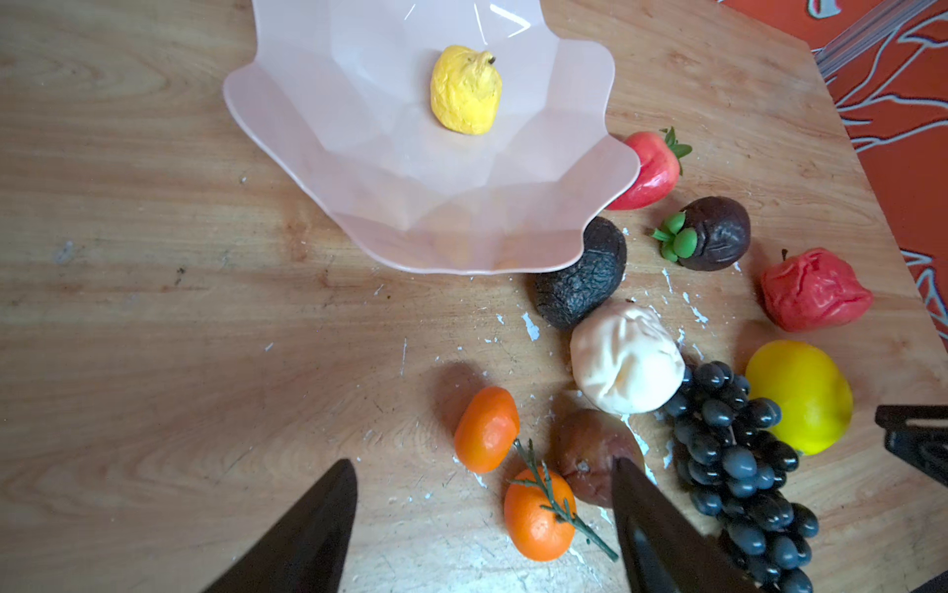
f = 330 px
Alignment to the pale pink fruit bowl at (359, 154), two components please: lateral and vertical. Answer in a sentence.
Aligning the claw with the pale pink fruit bowl in the gripper's own frame takes 3.1 inches left and 2.5 inches up.
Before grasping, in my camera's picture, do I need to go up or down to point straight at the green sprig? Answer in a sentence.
To point straight at the green sprig, the robot's hand shifts in its camera picture down.
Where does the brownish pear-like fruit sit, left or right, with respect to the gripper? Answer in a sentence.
Relative to my fingers, the brownish pear-like fruit is on my right.
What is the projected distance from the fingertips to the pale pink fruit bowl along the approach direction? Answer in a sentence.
Along the gripper's pointing direction, the pale pink fruit bowl lies ahead of the fingertips by 6.7 inches.
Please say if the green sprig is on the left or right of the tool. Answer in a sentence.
With the gripper as reference, the green sprig sits to the right.
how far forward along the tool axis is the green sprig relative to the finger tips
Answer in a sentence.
Along where the gripper points, the separation between its tips and the green sprig is 1.7 inches.
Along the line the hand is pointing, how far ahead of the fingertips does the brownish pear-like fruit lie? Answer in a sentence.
Moving straight along its axis, the tool tip reaches the level of the brownish pear-like fruit after 2.6 inches.
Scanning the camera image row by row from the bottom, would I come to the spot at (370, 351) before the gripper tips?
No.
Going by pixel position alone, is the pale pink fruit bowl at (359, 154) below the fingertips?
No.
